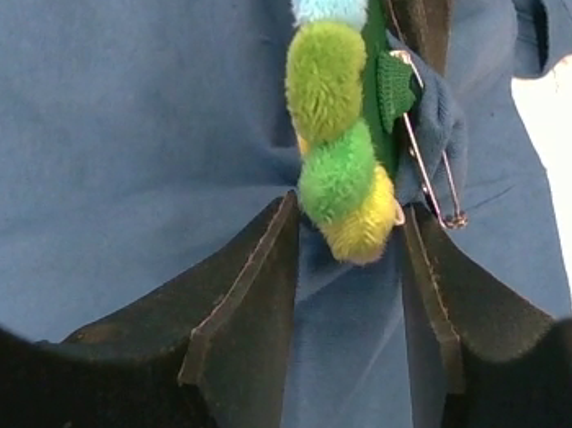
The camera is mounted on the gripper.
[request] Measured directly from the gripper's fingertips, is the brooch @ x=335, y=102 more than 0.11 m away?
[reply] No.
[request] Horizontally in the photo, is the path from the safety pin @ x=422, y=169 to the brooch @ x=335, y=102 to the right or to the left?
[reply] Left.
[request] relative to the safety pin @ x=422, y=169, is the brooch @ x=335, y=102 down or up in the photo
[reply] Up.
